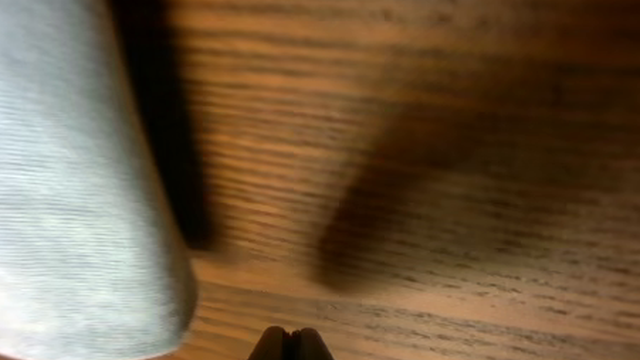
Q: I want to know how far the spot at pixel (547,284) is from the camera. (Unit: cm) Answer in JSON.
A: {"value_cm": 8.1}
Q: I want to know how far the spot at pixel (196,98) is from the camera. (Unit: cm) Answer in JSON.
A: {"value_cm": 8.5}
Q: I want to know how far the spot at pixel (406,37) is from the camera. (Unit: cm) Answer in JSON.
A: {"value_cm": 6.5}
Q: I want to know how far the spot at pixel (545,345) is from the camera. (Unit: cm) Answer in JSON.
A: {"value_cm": 9.0}
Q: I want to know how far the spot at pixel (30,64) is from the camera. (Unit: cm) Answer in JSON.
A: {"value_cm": 6.0}
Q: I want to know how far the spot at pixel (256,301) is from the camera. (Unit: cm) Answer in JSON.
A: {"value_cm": 11.7}
